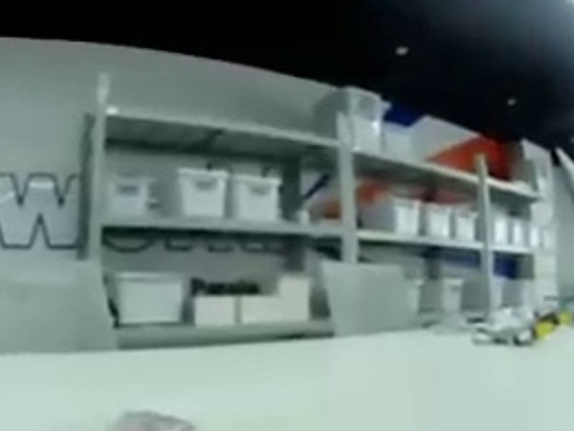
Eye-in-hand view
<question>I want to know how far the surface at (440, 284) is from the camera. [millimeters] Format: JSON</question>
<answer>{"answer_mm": 3610}</answer>
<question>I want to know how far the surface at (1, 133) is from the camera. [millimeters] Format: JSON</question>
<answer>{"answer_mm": 2502}</answer>
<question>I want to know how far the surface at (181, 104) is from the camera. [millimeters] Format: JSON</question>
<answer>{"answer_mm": 3225}</answer>
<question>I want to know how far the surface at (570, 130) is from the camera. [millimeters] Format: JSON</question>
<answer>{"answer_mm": 4797}</answer>
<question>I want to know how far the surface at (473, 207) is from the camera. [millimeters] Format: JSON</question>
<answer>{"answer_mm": 4344}</answer>
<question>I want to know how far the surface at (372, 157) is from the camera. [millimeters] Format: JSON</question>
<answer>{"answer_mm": 3287}</answer>
